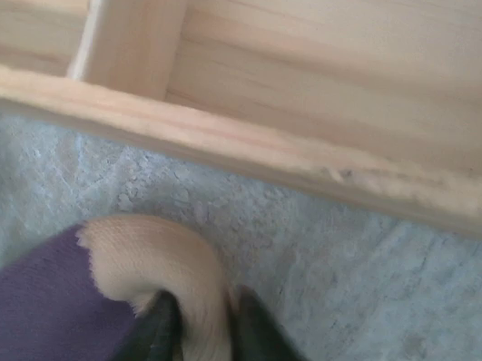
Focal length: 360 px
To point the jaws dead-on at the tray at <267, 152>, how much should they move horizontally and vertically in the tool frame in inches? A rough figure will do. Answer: About 0 inches right and 2 inches up.
